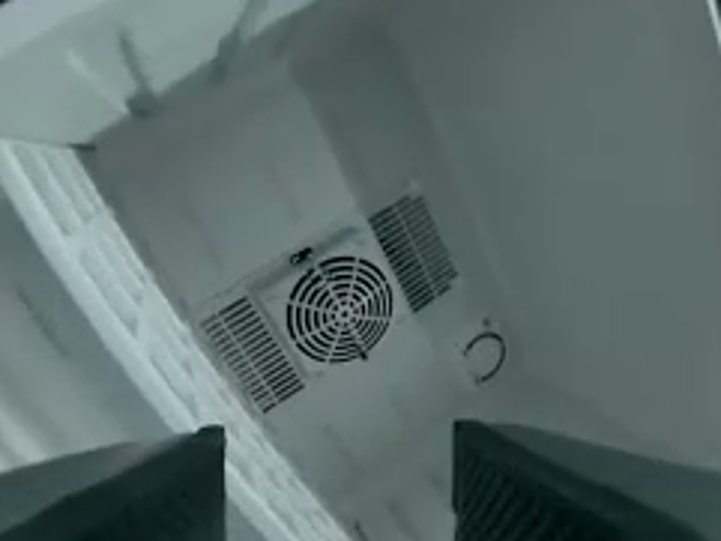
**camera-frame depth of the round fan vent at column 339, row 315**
12.8 inches.

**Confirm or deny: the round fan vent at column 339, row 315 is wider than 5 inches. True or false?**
False.

